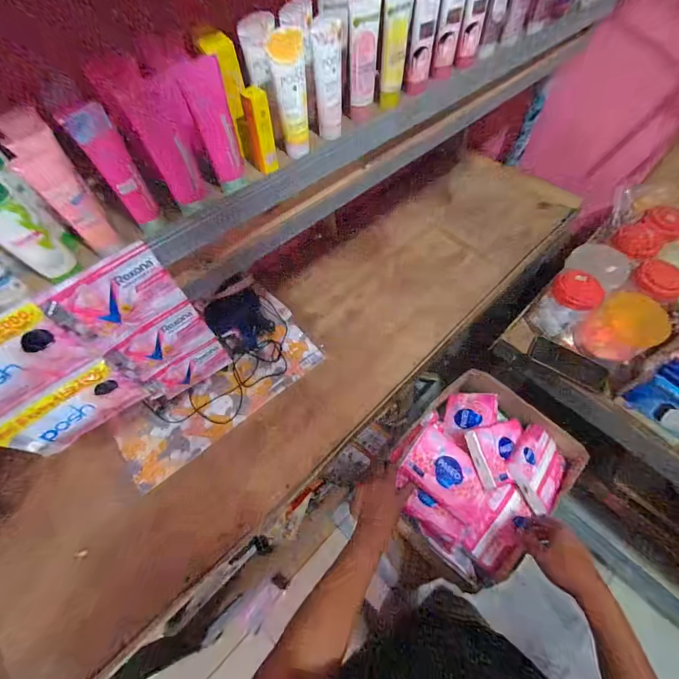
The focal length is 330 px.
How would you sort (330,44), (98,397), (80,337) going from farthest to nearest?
(330,44) > (98,397) > (80,337)

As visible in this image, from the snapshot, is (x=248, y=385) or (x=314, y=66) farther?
(x=248, y=385)

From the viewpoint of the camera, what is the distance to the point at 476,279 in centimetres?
92.7

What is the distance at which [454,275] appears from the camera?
3.059ft

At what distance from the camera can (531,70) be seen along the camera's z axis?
68.6cm

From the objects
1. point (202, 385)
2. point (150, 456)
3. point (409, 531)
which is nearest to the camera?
point (409, 531)

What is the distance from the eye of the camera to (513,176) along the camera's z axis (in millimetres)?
1071

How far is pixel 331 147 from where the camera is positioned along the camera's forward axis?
0.584 m

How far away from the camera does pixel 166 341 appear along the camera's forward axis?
1.380 feet

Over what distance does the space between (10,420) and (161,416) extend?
41.0cm

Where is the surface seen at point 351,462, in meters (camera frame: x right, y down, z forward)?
(0.039, 0.392, 1.064)

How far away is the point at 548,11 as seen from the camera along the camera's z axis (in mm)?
728

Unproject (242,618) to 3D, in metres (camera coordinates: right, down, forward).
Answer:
(-0.337, 0.970, 1.155)

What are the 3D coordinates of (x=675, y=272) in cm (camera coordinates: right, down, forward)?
(72.7, -14.5, 72.0)

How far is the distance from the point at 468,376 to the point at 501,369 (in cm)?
8.7

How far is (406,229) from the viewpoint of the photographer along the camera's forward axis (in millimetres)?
1109

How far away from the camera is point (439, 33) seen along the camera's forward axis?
61.1cm

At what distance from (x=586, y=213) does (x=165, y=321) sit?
4.182 feet

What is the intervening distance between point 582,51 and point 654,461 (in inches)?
42.06

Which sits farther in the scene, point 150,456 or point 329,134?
point 150,456

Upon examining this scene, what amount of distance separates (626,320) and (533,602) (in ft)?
3.369

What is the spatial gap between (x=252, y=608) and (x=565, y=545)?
113.2 cm

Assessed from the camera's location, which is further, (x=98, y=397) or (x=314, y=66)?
(x=314, y=66)
